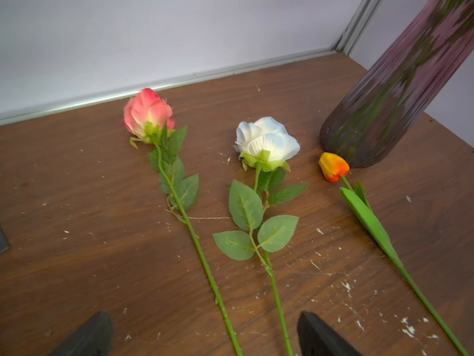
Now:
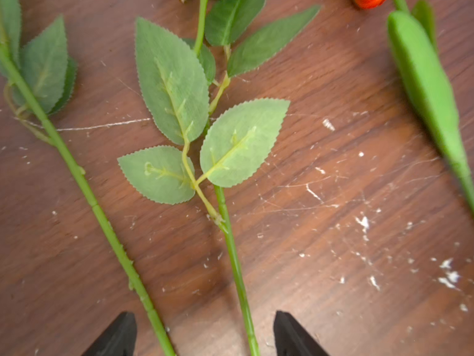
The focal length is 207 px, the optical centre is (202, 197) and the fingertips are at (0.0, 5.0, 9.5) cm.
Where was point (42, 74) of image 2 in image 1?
[184, 194]
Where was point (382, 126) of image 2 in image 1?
[349, 235]
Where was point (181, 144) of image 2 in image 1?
[247, 230]
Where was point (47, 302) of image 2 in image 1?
[169, 304]
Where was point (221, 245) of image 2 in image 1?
[265, 287]
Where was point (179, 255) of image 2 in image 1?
[242, 288]
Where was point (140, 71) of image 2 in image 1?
[230, 198]
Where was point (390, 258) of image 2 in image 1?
[367, 310]
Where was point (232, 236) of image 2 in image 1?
[274, 279]
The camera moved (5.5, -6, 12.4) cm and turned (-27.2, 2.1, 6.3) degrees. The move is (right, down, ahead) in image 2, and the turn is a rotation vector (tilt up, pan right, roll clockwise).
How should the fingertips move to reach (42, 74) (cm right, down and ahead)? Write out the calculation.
In image 1: (184, 194)
Lens distortion: small
With the camera's turn undone = (184, 194) rotated by (27.2, -2.1, -6.3) degrees = (167, 90)
Shift in x = 167 - 42 = 125 px
Pixels from centre = 167 - 202 = -35 px
Depth = (focal length * move right - pixels from centre * move ahead) / shift = (207 * 5.5 - (-35) * 12.4) / 125 = (1138.5 - (-434)) / 125 = 1572.5 / 125 = 12.6 cm
Right of the camera ~ -9.7 cm
Down from the camera ~ -7.0 cm
From the fingertips = (right, down, depth) - fingertips = (-9.7, -7.0, 12.6) - (0.0, 5.0, 9.5) = (-9.7, -12.0, 3.1) cm
Between the fingers? no
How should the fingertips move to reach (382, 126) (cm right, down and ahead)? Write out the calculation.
In image 1: (349, 235)
Lens distortion: small
With the camera's turn undone = (349, 235) rotated by (27.2, -2.1, -6.3) degrees = (342, 118)
Shift in x = 342 - 382 = -40 px
Pixels from centre = 342 - 202 = 140 px
Depth = (focal length * move right - pixels from centre * move ahead) / shift = (207 * 5.5 - 140 * 12.4) / (-40) = (1138.5 - 1736) / (-40) = -597.5 / (-40) = 14.9 cm
Right of the camera ~ 13.0 cm
Down from the camera ~ -4.9 cm
From the fingertips = (right, down, depth) - fingertips = (13.0, -4.9, 14.9) - (0.0, 5.0, 9.5) = (13.0, -9.9, 5.4) cm
Between the fingers? no
